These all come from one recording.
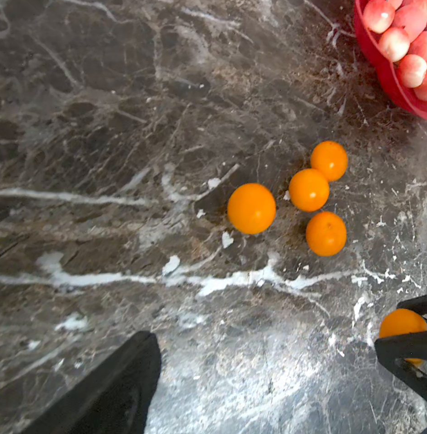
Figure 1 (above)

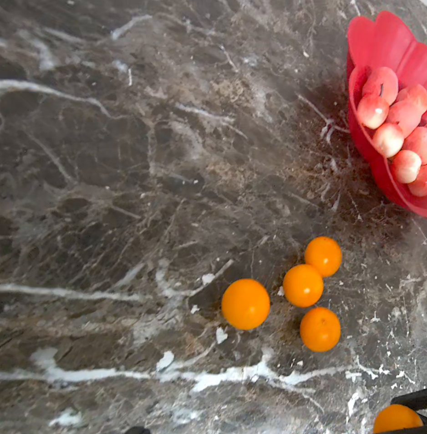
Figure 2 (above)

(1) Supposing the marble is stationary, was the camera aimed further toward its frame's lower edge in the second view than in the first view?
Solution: no
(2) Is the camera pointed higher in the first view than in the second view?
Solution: no
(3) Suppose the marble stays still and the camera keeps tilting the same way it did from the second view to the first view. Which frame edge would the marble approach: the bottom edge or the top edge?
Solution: the top edge
